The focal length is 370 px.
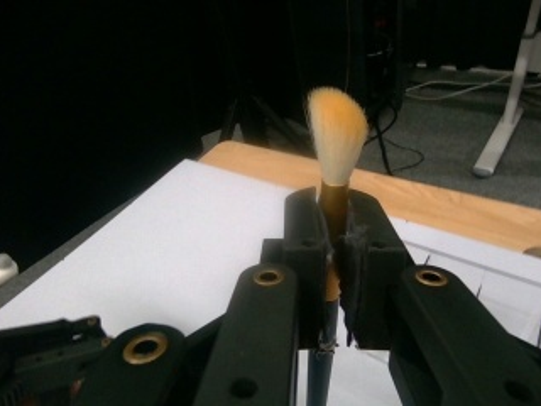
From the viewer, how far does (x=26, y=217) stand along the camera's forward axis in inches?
43.49

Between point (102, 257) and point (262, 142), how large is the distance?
1274 millimetres

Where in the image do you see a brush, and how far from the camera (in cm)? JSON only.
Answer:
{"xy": [337, 136], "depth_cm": 8.4}

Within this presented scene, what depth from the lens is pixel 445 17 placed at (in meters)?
1.846

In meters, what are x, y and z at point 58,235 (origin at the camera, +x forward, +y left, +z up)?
(1.213, 0.677, -0.106)

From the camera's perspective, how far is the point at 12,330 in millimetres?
212

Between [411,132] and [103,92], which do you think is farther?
[411,132]

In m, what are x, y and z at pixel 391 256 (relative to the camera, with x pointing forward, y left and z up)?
(0.074, -0.025, -0.011)

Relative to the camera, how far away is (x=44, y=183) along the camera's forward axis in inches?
43.90

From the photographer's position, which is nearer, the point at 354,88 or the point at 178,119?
the point at 178,119

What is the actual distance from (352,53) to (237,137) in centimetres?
67.9

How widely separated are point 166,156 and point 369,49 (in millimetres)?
977

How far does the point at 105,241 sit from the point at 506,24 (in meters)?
2.037

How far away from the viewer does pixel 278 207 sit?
51.3cm

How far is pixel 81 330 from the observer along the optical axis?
0.743 ft

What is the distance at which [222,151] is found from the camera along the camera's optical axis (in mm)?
689

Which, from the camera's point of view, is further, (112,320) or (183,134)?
(183,134)

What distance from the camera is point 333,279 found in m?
0.091
